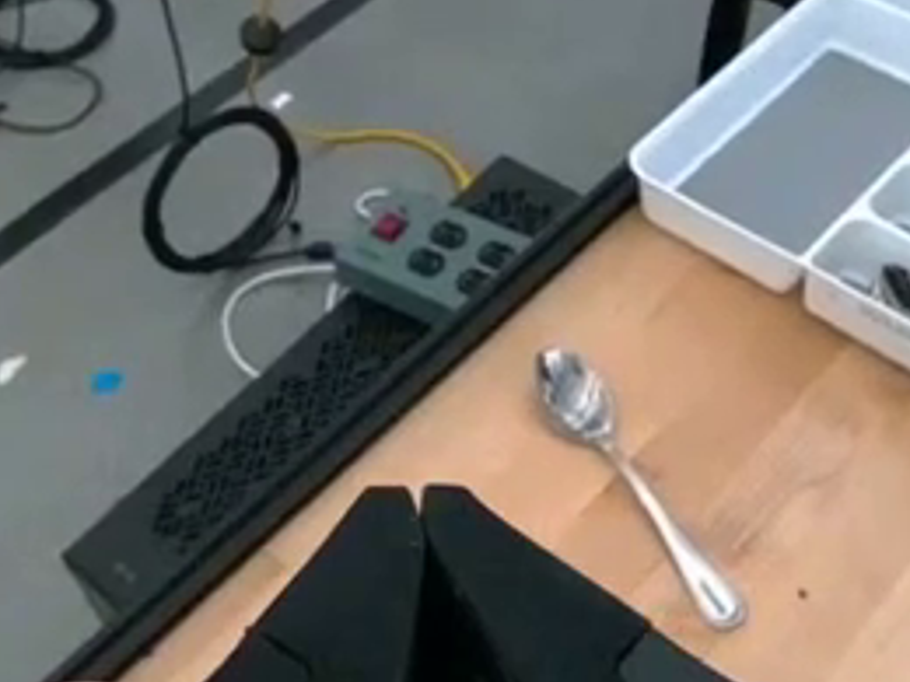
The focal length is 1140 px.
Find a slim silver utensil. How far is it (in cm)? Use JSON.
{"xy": [575, 393], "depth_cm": 63.1}
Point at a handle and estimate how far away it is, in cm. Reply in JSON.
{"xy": [708, 585], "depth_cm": 57.3}
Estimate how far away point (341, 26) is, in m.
2.222
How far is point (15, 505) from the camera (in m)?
1.654
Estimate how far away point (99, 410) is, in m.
1.741
